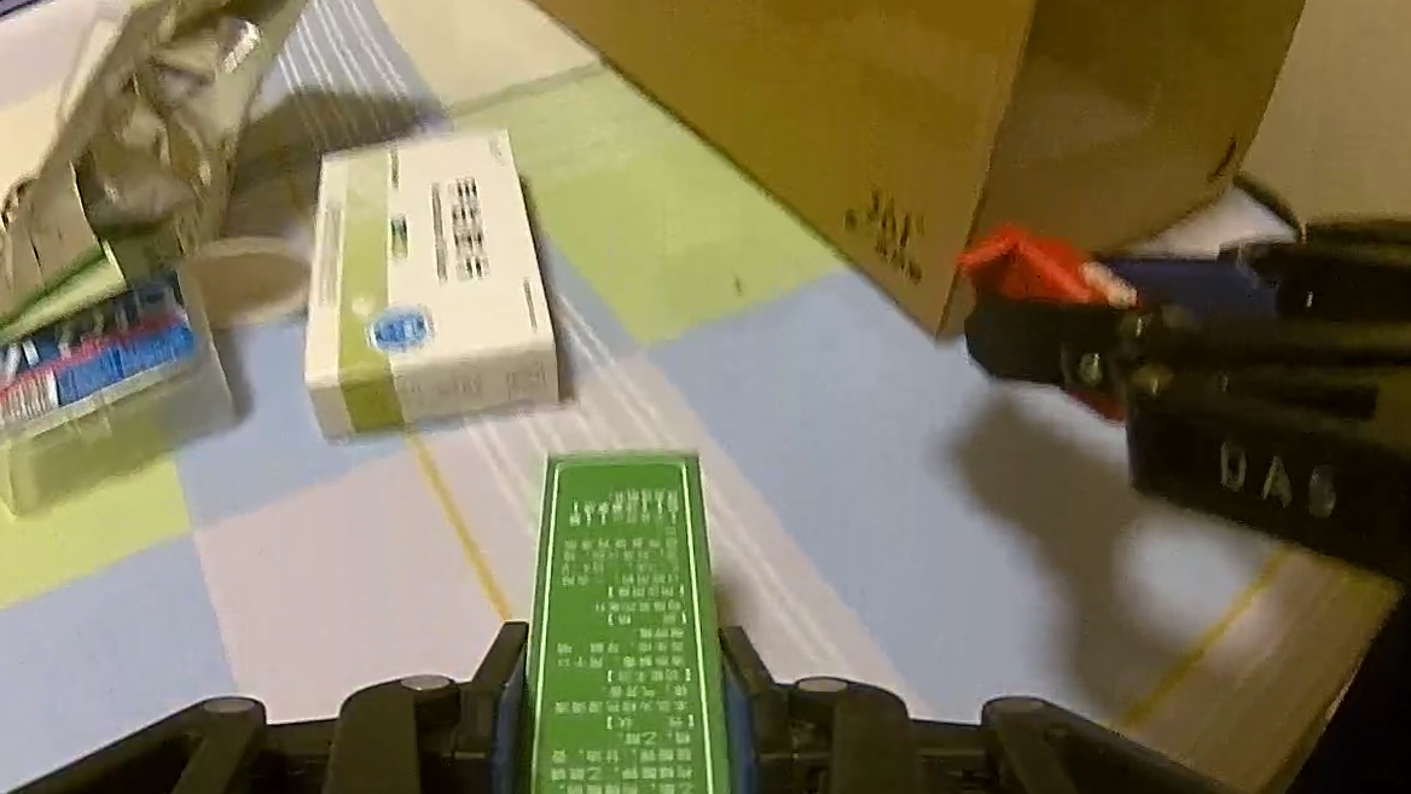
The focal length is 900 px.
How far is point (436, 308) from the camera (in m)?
0.249
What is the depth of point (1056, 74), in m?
0.206
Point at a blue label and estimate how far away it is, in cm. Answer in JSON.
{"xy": [97, 384], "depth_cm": 22.1}
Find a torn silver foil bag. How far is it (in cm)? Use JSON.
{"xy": [162, 105], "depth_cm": 25.1}
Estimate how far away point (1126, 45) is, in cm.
21.4
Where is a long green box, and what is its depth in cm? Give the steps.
Pixel: (626, 625)
Opposite edges: (526, 667), (724, 675)
Size in the image = √((724 − 526)² + (675 − 667)²) = 198 px
True size ≈ 2.8 cm
Distance = focal length × true size ÷ size in the image = 900 × 2.8 ÷ 198 = 12.7 cm
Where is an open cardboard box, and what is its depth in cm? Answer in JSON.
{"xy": [886, 21], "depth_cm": 22.9}
